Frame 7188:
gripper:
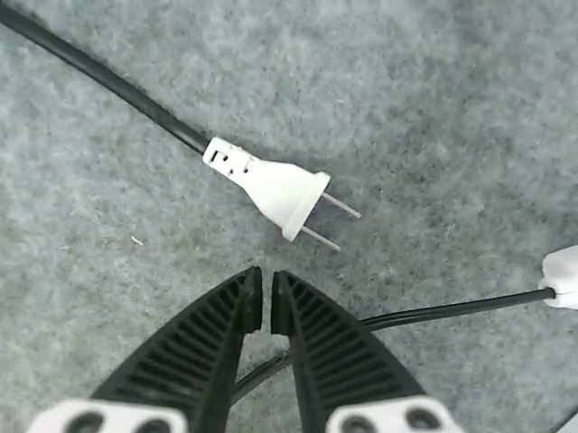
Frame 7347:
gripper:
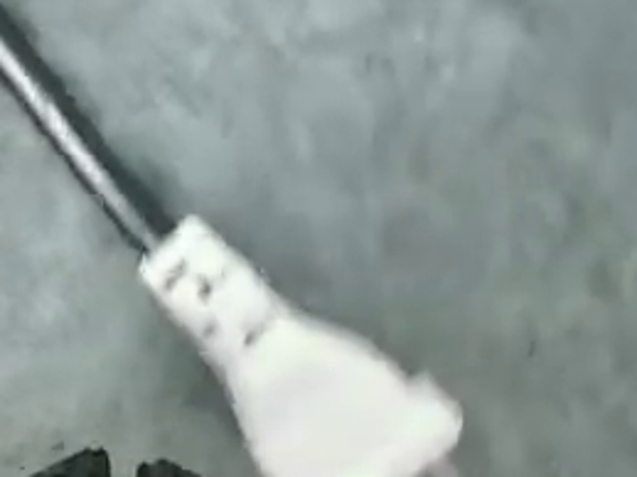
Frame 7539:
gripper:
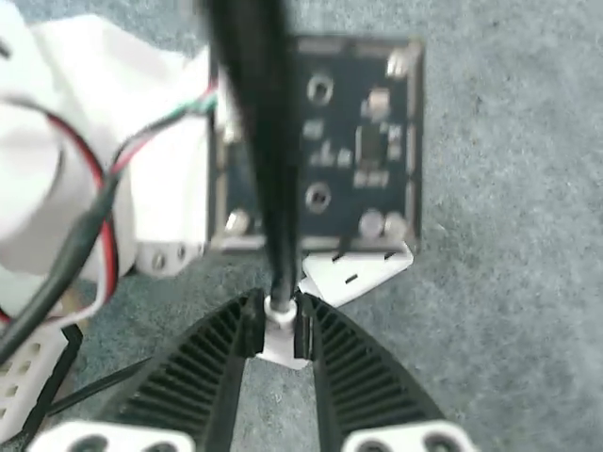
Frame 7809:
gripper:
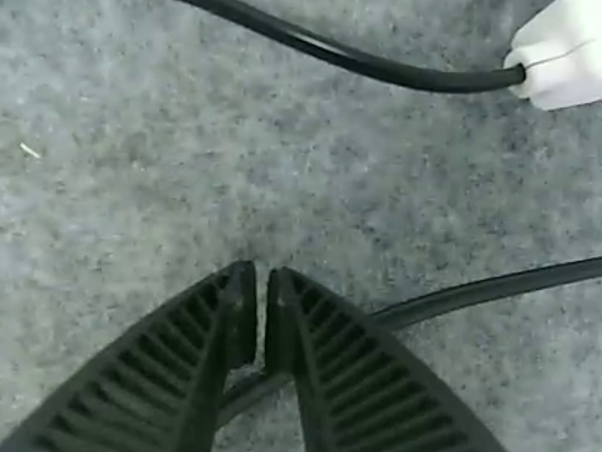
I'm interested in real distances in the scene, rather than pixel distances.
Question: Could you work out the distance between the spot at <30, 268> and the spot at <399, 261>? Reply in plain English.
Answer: The 3D distance between the spot at <30, 268> and the spot at <399, 261> comes to 7.4 cm.

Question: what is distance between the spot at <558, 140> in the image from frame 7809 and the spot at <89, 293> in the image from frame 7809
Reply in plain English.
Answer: The spot at <558, 140> in the image from frame 7809 and the spot at <89, 293> in the image from frame 7809 sit about 10.5 cm from each other.

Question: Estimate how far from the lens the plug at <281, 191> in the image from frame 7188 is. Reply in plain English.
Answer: The range from the camera to the plug at <281, 191> in the image from frame 7188 is 12.8 cm.

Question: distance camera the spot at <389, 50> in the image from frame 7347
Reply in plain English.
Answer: The camera sees the spot at <389, 50> in the image from frame 7347 at a depth of 13.7 cm.

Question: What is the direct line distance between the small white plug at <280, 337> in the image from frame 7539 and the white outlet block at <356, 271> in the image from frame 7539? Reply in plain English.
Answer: The Euclidean distance from the small white plug at <280, 337> in the image from frame 7539 to the white outlet block at <356, 271> in the image from frame 7539 measures 9.8 cm.

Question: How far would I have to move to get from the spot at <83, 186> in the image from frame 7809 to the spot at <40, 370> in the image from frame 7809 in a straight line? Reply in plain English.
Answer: A string stretched from the spot at <83, 186> in the image from frame 7809 to the spot at <40, 370> in the image from frame 7809 would measure 3.6 cm.

